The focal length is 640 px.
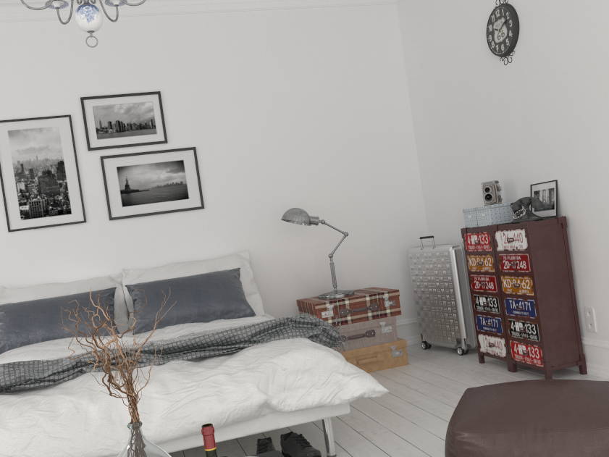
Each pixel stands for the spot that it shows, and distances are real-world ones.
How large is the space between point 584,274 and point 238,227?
8.40 feet

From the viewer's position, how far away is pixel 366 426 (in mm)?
3328

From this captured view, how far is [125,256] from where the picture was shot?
485 cm

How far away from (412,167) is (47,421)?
381 cm

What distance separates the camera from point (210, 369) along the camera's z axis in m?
2.80

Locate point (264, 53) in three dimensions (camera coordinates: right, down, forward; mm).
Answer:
(-322, -1414, 5229)

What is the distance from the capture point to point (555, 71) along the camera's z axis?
3.75 metres

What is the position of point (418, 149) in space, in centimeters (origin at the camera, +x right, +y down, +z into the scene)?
(97, -67, 550)

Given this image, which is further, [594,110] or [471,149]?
[471,149]

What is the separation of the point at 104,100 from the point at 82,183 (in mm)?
655

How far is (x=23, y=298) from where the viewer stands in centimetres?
436

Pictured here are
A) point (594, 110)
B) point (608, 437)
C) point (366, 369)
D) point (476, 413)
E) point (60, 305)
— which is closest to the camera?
point (608, 437)

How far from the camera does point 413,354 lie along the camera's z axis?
16.4 ft

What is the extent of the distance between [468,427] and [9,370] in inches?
82.1

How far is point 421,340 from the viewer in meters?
5.15

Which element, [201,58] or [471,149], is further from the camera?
[201,58]

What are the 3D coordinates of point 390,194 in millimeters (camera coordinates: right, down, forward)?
(729, -287, 5460)

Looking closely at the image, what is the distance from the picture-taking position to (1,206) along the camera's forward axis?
4640 millimetres

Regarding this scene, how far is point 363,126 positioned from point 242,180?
3.71 feet

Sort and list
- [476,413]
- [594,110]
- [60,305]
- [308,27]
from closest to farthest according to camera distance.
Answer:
[476,413] < [594,110] < [60,305] < [308,27]

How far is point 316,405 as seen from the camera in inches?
107

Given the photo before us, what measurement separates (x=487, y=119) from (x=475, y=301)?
125 centimetres

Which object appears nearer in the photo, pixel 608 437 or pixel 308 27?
pixel 608 437
